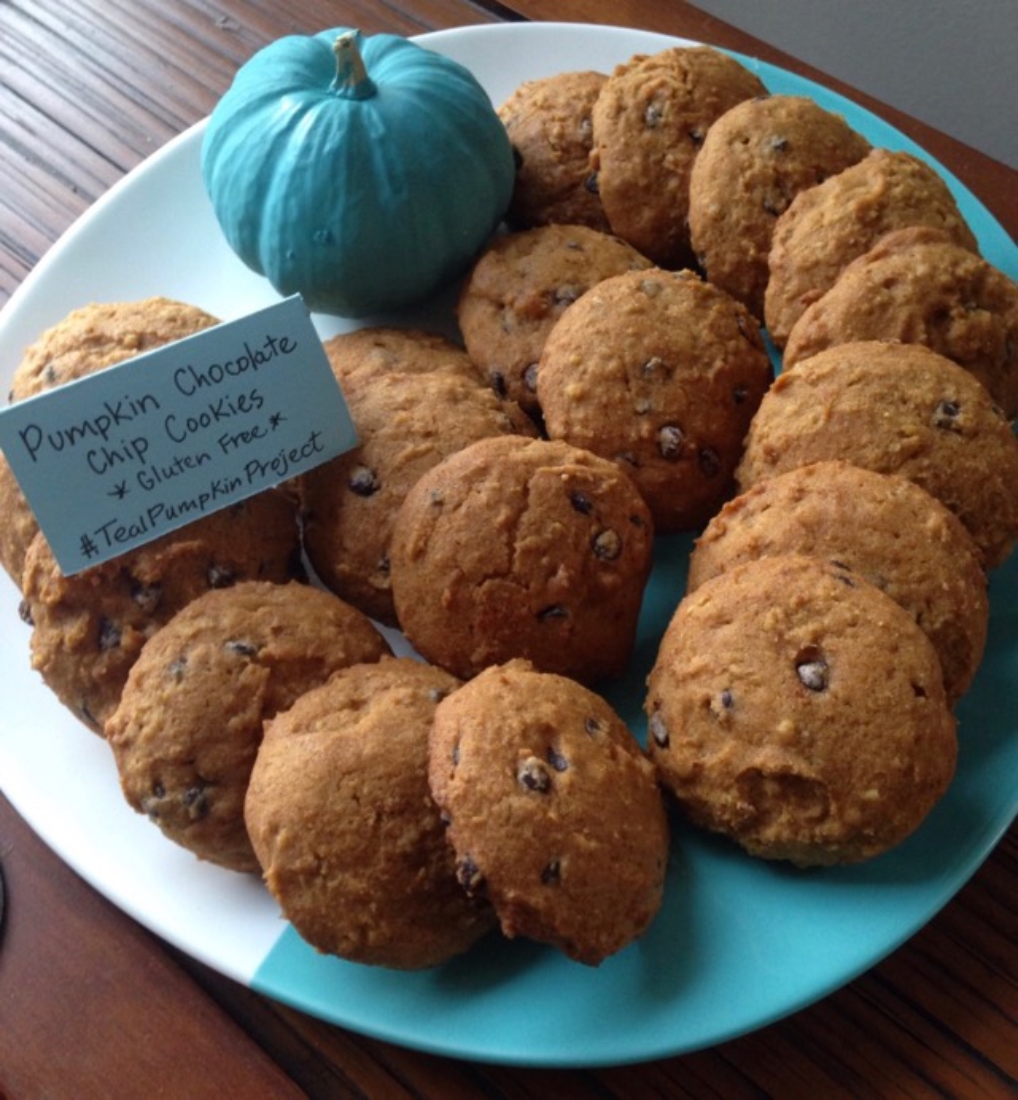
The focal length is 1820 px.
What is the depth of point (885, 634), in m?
0.392
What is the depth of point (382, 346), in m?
0.485
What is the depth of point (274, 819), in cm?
38.6
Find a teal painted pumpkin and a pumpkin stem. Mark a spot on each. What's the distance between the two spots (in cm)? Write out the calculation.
Teal painted pumpkin: at (355, 169), depth ≈ 47.7 cm
Pumpkin stem: at (350, 69), depth ≈ 47.9 cm
Gap in the image plane ≈ 2.7 cm
Depth gap = 47.9 - 47.7 = 0.2 cm
Distance = √(gap in the image plane² + depth gap²) = √(2.7² + 0.2²) = 2.7 cm
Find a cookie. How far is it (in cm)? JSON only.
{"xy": [799, 712], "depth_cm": 38.8}
